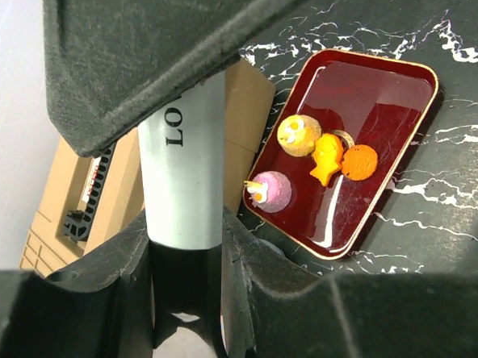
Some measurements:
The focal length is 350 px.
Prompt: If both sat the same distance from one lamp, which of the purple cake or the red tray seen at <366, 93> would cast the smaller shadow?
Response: the purple cake

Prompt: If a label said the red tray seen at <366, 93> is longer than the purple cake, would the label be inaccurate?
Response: no

